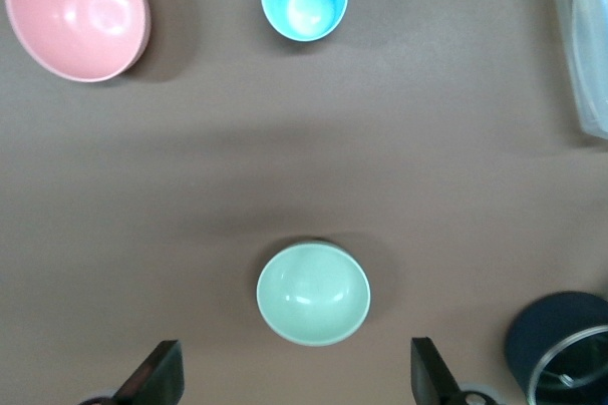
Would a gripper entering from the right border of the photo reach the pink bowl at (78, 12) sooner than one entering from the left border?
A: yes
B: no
B
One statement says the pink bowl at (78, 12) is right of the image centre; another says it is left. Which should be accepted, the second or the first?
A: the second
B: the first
A
